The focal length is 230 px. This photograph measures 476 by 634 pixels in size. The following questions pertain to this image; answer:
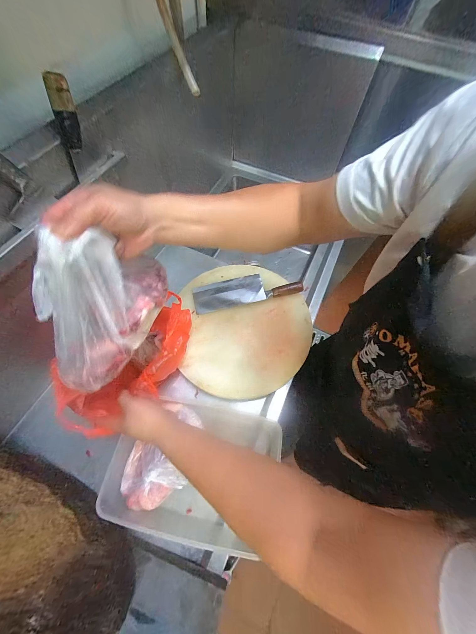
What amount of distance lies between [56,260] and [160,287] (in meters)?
0.14

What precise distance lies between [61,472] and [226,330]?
0.47 meters

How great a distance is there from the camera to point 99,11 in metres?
0.60

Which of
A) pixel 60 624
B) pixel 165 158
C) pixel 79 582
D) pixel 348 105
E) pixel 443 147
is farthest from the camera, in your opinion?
pixel 165 158

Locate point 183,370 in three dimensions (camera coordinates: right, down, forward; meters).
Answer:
(-0.136, 0.132, 0.579)

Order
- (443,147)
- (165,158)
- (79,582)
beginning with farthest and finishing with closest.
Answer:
(165,158) → (79,582) → (443,147)

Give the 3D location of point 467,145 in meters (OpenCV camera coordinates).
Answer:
(0.179, -0.134, 0.182)

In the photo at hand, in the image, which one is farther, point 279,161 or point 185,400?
point 279,161

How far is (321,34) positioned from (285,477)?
90.0cm

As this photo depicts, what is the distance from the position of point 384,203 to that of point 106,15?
2.969ft

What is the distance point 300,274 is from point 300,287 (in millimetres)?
450

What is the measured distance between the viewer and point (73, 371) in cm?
32.3

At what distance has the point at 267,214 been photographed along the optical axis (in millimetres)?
352

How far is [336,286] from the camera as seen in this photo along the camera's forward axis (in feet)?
3.83

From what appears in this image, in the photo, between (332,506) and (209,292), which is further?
(209,292)

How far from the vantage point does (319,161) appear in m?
1.01

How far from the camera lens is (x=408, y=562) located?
19.9cm

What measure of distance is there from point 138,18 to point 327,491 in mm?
1035

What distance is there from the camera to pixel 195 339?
2.050 ft

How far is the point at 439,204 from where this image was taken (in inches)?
8.24

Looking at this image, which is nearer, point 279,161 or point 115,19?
point 115,19

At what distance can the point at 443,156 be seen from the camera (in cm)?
19.6

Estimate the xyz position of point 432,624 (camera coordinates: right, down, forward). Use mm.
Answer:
(142, 224, 169)
